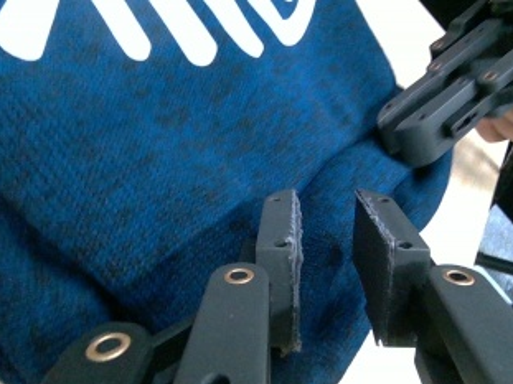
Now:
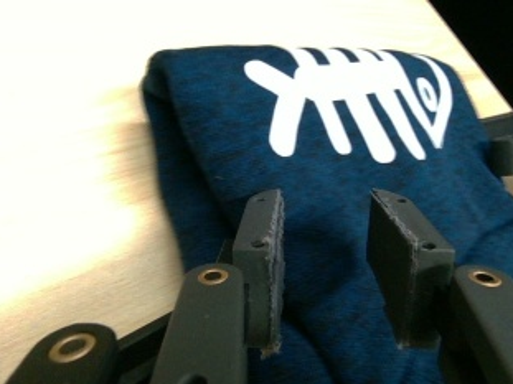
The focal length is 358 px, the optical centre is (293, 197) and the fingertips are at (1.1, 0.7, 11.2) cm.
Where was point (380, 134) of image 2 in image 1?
[196, 27]
